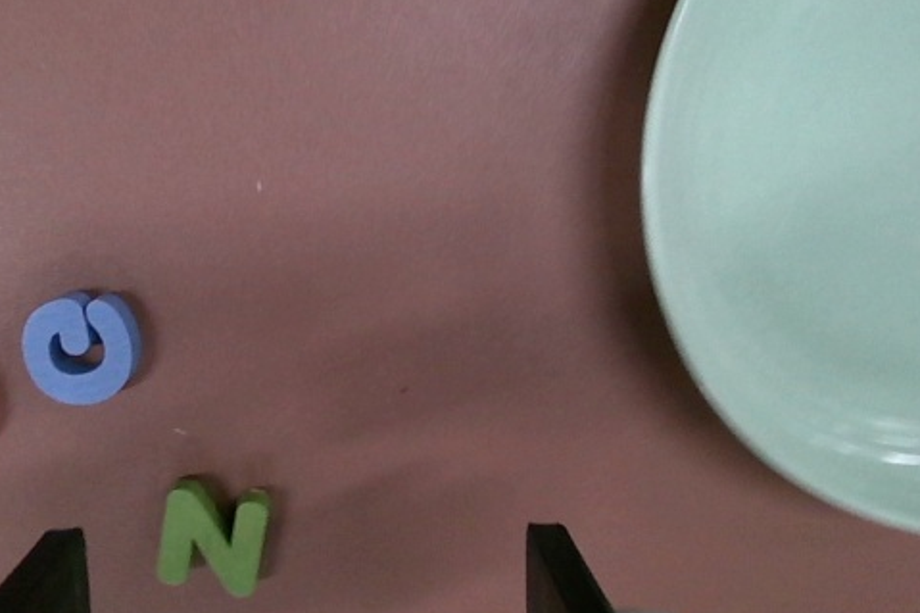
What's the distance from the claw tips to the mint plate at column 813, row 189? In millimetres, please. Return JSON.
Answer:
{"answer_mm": 160}
